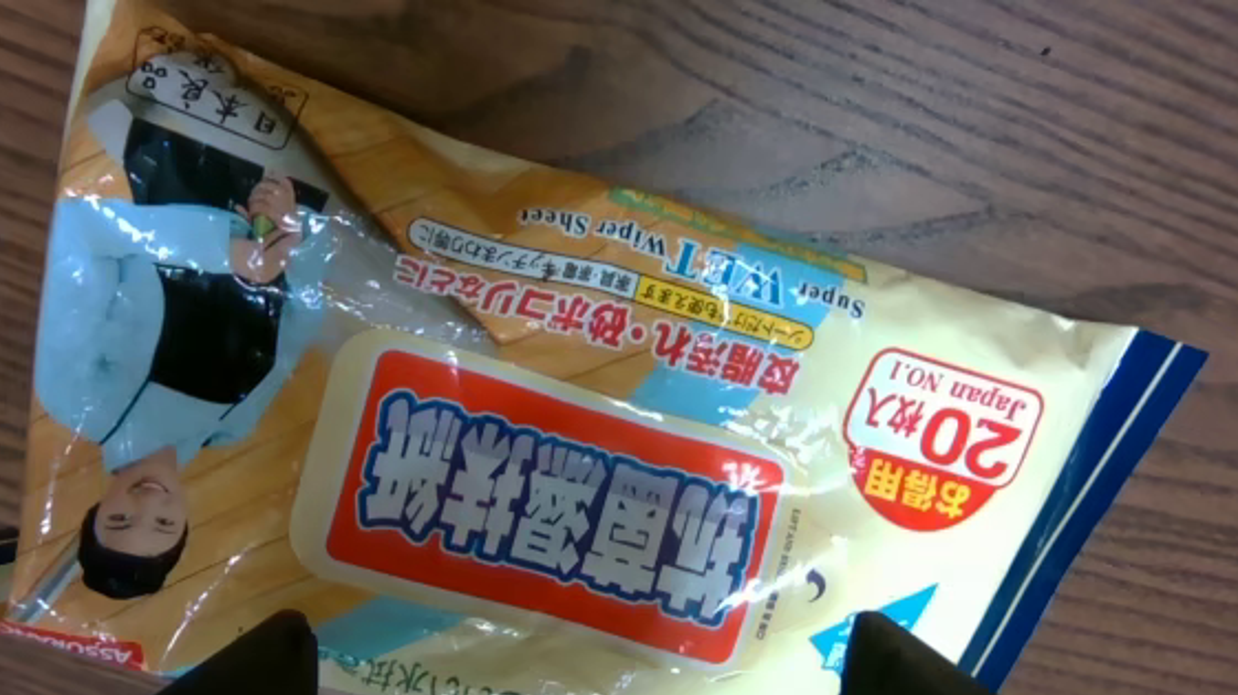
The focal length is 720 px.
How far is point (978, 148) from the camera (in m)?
0.149
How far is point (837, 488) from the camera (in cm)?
14.3
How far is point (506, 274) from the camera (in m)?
0.130
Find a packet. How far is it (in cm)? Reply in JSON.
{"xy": [479, 409], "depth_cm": 13.8}
